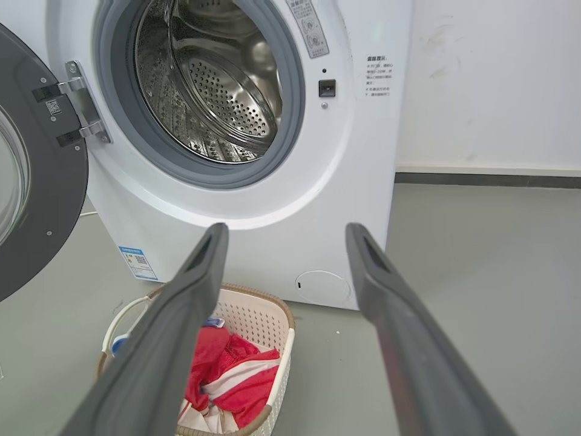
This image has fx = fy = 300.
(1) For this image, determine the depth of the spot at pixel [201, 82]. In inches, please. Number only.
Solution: 31.7
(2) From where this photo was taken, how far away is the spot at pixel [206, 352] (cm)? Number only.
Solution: 51.9
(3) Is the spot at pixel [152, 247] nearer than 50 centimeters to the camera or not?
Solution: No.
